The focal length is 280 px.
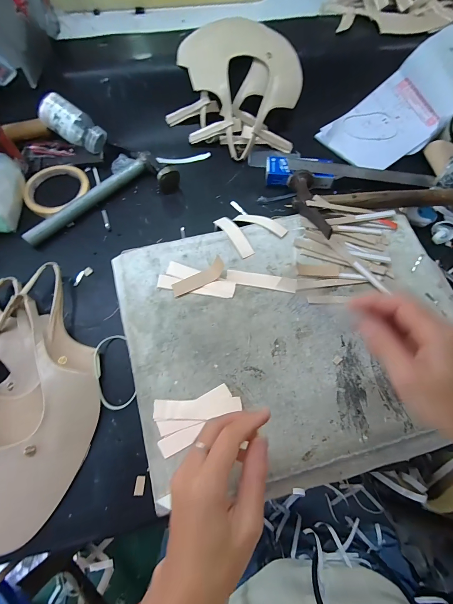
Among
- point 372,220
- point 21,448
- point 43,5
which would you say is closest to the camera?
point 21,448

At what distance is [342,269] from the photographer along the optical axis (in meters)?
0.36

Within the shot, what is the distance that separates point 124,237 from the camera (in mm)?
416

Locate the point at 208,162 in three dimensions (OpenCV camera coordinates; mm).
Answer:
(-30, -230, 466)

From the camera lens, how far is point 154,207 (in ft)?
1.42

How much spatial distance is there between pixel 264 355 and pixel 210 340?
0.06 m

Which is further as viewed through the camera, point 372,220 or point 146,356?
point 372,220

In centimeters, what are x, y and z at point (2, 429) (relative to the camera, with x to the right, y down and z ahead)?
(-22.5, 12.8, 28.4)

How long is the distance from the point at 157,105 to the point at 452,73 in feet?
1.70

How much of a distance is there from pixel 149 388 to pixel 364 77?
619 mm

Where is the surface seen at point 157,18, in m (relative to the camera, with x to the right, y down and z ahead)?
(-0.127, -0.525, 0.525)

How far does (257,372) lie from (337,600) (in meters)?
0.24

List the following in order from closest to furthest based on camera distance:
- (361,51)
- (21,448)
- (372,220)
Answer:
(21,448) → (372,220) → (361,51)

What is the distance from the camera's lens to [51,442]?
11.34 inches

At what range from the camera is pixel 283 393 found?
0.31m

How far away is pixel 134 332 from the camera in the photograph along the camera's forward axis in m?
0.33

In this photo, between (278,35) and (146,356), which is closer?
(146,356)

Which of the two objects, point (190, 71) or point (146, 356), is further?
point (190, 71)

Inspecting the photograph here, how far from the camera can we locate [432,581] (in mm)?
781

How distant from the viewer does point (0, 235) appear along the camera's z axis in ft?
1.30

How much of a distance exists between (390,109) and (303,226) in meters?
0.34

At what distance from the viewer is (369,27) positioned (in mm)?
510

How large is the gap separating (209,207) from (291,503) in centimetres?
43.8
